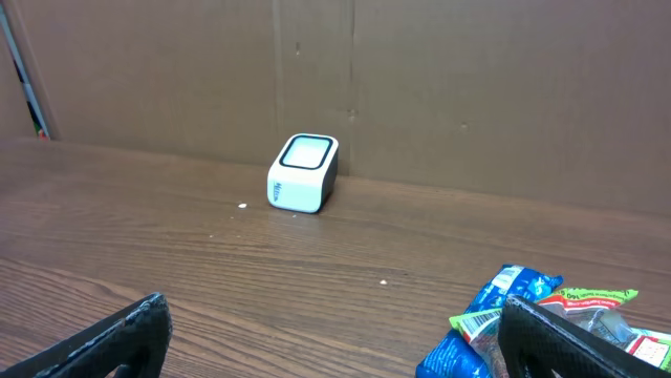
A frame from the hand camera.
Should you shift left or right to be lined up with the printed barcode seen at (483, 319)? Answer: I'd say right.
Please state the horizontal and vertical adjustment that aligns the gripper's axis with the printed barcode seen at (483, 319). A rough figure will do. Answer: Move 12cm right and 14cm down.
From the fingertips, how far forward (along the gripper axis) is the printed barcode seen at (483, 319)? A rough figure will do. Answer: Estimated 13cm.
